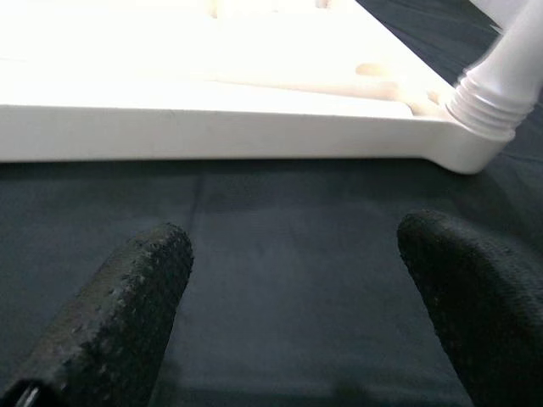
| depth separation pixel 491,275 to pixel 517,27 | 6.0 inches |
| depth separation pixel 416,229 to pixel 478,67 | 5.8 inches |
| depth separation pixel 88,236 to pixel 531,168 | 4.9 inches |
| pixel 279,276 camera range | 6.6 inches |
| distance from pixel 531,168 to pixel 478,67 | 4.3 inches |
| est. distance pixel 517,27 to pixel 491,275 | 9.0 inches |
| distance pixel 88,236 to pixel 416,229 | 5.7 inches |
